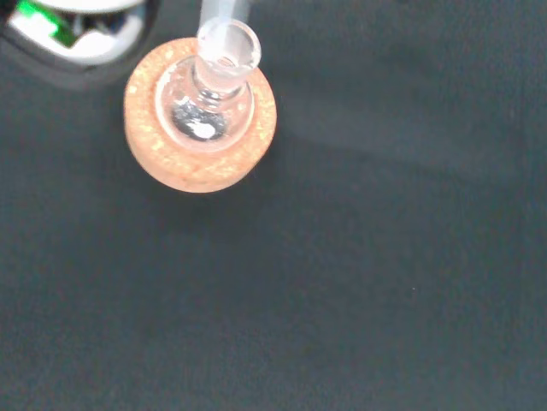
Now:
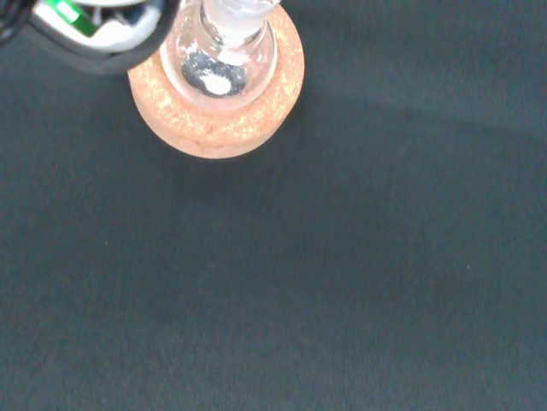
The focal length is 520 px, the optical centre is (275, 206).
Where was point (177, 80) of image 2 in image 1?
[169, 126]
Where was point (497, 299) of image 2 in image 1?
[437, 316]
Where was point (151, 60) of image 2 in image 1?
[147, 109]
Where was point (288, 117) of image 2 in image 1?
[260, 157]
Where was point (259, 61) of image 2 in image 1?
[238, 111]
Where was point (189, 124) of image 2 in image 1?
[177, 163]
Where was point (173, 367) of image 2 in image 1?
[157, 378]
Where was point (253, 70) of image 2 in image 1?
[233, 119]
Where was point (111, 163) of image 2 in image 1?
[104, 196]
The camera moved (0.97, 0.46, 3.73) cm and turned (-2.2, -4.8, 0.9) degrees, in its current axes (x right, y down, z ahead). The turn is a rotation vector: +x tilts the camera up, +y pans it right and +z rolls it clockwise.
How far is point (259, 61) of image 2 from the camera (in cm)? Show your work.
Match in image 1: (238, 111)
Lens distortion: small
With the camera's turn undone = (238, 111) rotated by (2.2, 4.8, -0.9) degrees = (280, 91)
Disparity in y = 91 - 61 = 30 px
Pixels from centre = 91 - 206 = -115 px
Depth = (focal length * move down - pixels from centre * move ahead) / disparity = (520 * 0.46 - (-115) * 3.73) / 30 = (239.2 - (-428.95)) / 30 = 668.15 / 30 = 22.3 cm
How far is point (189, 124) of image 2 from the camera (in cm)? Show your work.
Match in image 1: (177, 163)
Lens distortion: small
With the camera's turn undone = (177, 163) rotated by (2.2, 4.8, -0.9) degrees = (220, 145)
Disparity in x = 220 - 189 = 31 px
Pixels from centre = 220 - 275 = -55 px
Depth = (focal length * move right - pixels from centre * move ahead) / disparity = (520 * 0.97 - (-55) * 3.73) / 31 = (504.4 - (-205.15)) / 31 = 709.55 / 31 = 22.9 cm
